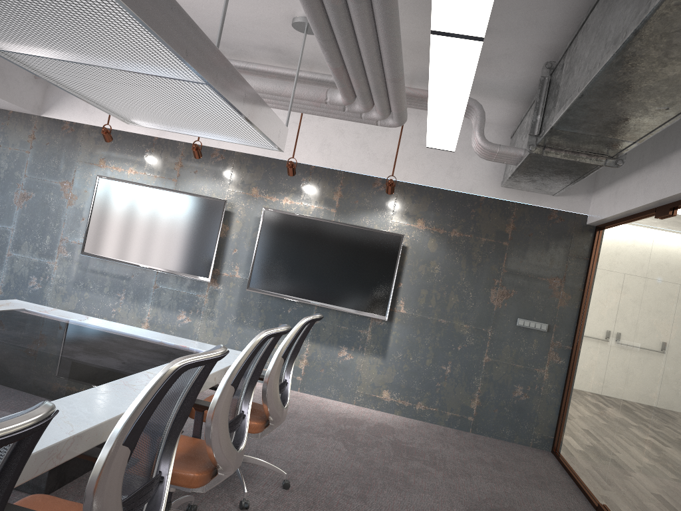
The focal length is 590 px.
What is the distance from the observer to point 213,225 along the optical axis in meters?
6.71

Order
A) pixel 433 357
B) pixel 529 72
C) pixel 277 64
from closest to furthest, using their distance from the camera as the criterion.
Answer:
pixel 529 72, pixel 277 64, pixel 433 357

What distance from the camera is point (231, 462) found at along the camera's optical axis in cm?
270

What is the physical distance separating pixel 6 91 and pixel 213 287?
3164mm

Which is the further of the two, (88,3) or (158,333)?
(158,333)

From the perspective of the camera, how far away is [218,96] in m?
3.43

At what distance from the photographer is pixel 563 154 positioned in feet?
14.5

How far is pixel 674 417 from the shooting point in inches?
146

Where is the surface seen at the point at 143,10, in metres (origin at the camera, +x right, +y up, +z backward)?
(-0.78, 0.97, -2.34)

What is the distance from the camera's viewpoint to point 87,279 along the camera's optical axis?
7.03 meters

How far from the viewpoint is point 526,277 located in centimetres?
634

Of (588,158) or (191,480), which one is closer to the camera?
(191,480)

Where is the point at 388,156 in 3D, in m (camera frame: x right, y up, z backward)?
(0.54, 1.11, -6.60)

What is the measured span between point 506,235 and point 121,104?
4091 millimetres

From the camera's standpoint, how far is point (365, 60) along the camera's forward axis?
12.3 ft

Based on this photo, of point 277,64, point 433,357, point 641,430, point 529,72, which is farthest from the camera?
point 433,357

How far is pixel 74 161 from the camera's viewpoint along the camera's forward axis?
280 inches

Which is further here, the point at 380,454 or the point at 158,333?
the point at 380,454

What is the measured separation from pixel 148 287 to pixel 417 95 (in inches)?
151

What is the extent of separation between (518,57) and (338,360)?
12.0ft

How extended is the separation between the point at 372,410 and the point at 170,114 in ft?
12.6

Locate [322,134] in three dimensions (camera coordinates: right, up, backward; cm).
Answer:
(-20, 138, -672)

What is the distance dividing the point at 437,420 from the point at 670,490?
3002 millimetres
